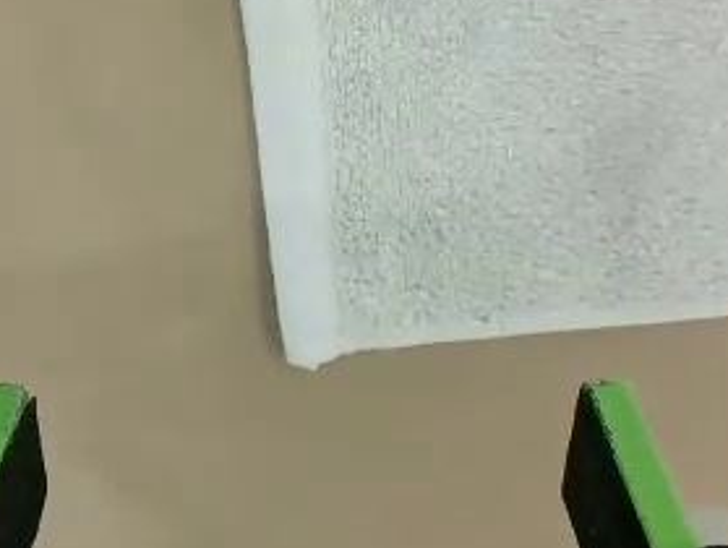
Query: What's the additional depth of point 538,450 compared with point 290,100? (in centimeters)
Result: My estimate is 6.1 cm.
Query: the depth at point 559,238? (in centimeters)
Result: Somewhere near 24.1 cm.
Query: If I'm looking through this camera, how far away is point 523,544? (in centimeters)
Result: Close to 30.0 cm.
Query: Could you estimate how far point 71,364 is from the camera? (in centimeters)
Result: The camera is 25.3 cm from point 71,364.
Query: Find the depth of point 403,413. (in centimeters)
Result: Estimated at 26.7 cm.
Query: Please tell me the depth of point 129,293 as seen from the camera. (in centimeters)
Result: The camera is 24.2 cm from point 129,293.
